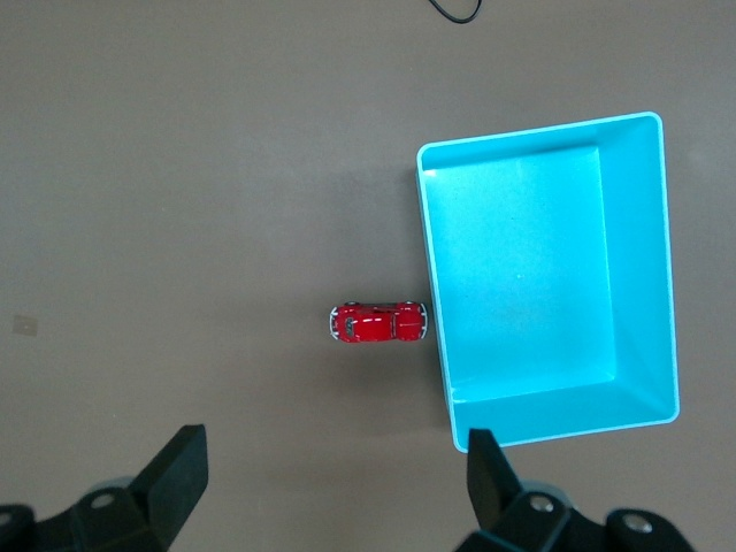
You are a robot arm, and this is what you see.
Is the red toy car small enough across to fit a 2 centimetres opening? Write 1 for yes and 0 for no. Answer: 0
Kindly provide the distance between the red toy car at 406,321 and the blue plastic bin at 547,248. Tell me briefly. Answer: About 19.5 centimetres, straight-line.
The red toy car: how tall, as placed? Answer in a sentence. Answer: I'd say 4.3 centimetres.
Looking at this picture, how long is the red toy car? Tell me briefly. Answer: around 11.3 centimetres
